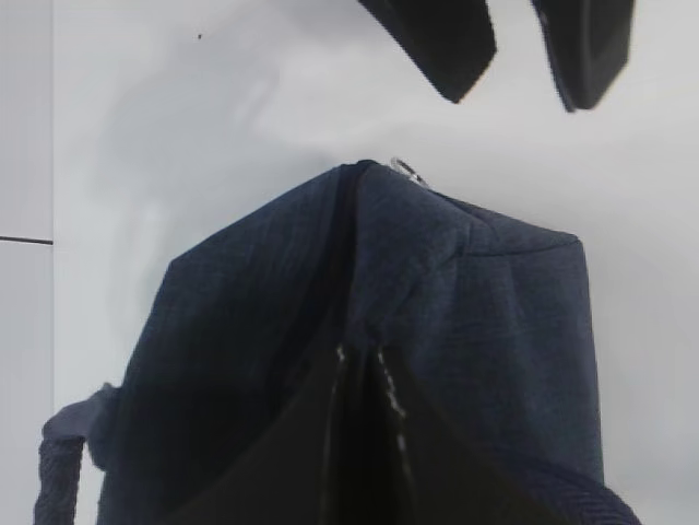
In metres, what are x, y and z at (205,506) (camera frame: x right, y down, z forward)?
(-0.017, 0.030, 0.063)

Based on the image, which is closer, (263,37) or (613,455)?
(613,455)

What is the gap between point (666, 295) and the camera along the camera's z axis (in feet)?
0.748

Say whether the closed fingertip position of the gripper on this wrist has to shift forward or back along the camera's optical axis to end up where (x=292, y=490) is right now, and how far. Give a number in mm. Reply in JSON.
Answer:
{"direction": "back", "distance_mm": 53}

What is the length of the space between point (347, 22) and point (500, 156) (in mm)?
125

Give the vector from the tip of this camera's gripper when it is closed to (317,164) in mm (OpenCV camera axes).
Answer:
(-24, -82, 198)

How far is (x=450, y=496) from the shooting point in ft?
0.217

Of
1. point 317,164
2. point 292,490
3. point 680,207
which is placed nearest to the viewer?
point 292,490

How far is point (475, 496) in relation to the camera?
2.61 inches

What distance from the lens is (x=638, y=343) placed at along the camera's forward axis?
0.231 metres

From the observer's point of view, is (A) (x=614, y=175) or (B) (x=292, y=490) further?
(A) (x=614, y=175)

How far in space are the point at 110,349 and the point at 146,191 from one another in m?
0.117

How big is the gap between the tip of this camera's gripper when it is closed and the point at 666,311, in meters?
0.168

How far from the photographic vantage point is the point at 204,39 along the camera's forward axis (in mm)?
374

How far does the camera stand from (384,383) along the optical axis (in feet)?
0.319

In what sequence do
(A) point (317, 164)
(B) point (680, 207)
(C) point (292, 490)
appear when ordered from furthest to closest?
(A) point (317, 164) → (B) point (680, 207) → (C) point (292, 490)

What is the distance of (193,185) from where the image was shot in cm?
36.7

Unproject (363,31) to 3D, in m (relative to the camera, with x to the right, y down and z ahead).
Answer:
(0.006, -0.124, 0.310)

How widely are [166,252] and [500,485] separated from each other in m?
0.339

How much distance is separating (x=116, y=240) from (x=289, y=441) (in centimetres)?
36.1

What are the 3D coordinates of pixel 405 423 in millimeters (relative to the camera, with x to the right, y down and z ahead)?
(8, 28, 85)

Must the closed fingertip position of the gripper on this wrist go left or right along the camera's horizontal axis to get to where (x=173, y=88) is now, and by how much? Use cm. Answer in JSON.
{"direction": "left", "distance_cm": 13.1}

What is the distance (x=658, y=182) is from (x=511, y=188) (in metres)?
0.062

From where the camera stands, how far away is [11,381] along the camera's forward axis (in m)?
0.415

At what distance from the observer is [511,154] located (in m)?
0.265

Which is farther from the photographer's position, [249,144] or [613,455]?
[249,144]

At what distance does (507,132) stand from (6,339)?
15.74 inches
